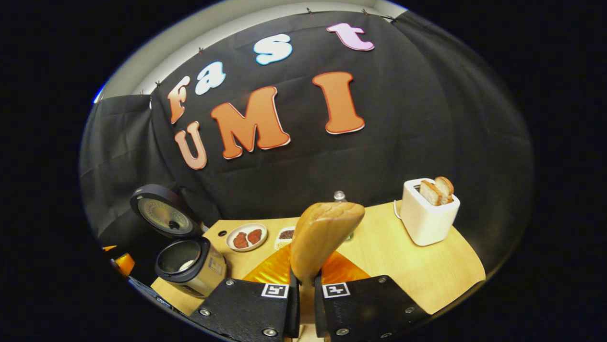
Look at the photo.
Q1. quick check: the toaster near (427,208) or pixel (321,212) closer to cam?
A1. pixel (321,212)

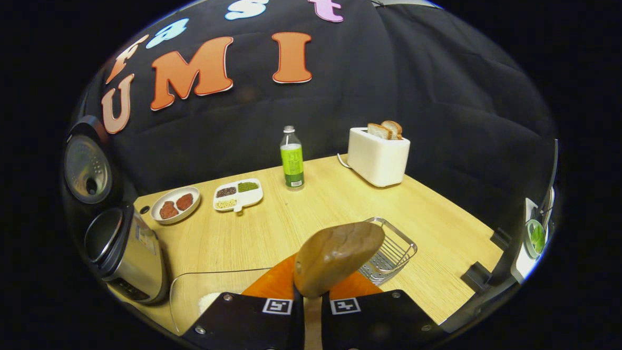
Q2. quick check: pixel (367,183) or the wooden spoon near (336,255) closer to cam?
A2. the wooden spoon near (336,255)

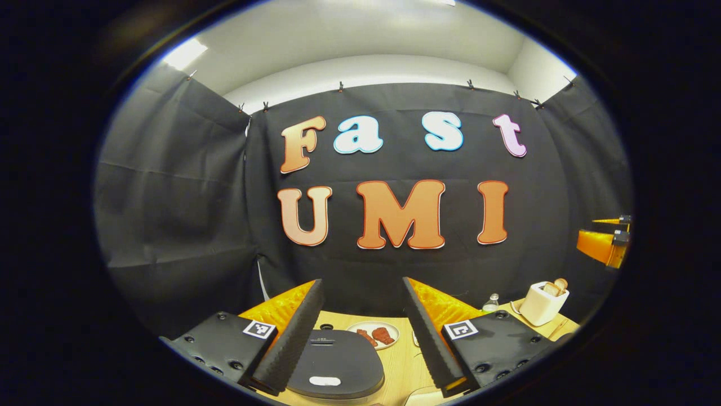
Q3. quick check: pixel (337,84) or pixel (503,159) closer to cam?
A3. pixel (503,159)

